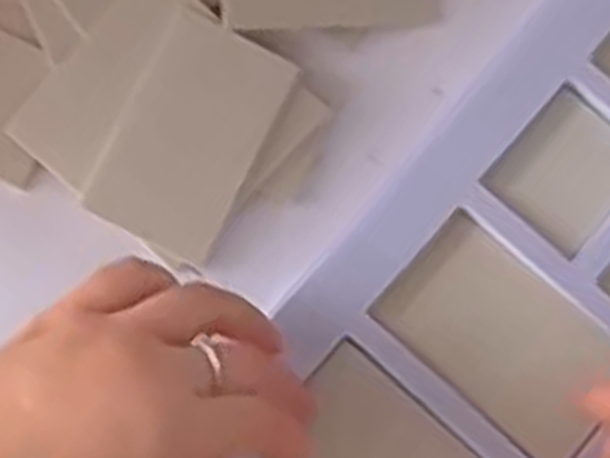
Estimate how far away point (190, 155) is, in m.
0.46
